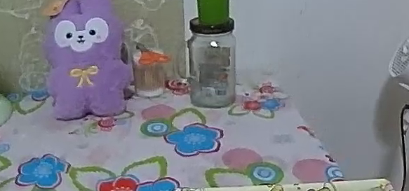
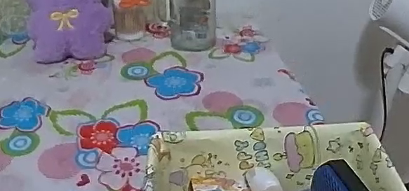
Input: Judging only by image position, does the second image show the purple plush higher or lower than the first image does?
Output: Higher.
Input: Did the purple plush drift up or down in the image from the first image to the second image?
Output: Up.
